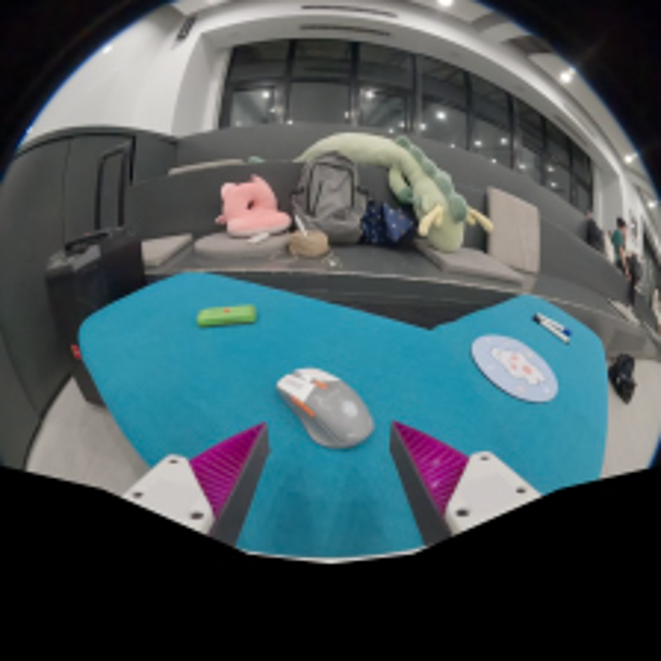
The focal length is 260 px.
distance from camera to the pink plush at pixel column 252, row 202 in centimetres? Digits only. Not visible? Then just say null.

107.2

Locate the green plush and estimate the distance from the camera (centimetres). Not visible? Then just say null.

column 414, row 184, 102.1 cm

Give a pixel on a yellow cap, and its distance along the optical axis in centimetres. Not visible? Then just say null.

null

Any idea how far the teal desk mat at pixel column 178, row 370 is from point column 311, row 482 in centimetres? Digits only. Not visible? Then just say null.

25.0

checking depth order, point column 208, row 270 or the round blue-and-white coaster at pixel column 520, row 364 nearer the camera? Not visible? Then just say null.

round blue-and-white coaster at pixel column 520, row 364

